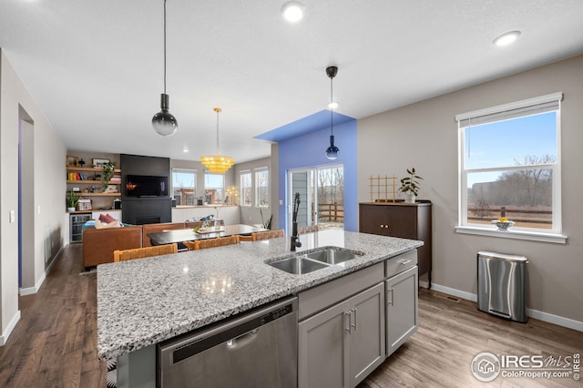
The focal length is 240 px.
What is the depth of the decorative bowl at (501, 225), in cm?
278.5
